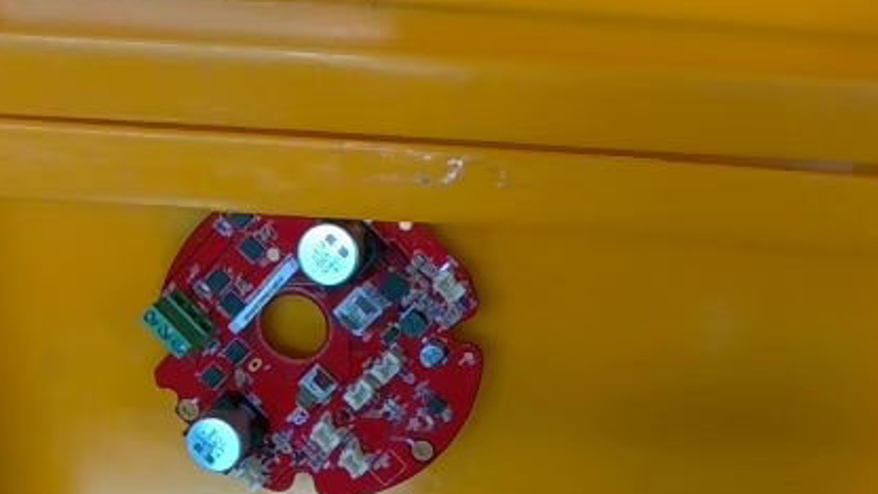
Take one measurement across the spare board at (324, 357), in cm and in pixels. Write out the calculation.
Real size ~ 8.6 cm
Endpoints: (168, 350), (482, 366)
Size in the image = sqrt((482 - 168)**2 + (366 - 350)**2) = 314 px
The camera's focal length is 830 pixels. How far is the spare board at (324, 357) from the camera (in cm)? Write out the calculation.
Distance from the camera = focal length * real size / size in the image = 830 * 8.6 / 314 = 22.7 cm
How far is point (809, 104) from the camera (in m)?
0.149
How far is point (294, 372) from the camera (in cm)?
23.4
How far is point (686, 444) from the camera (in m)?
0.254
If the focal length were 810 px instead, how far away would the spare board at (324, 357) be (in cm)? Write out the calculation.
Distance from the camera = focal length * real size / size in the image = 810 * 8.6 / 314 = 22.2 cm
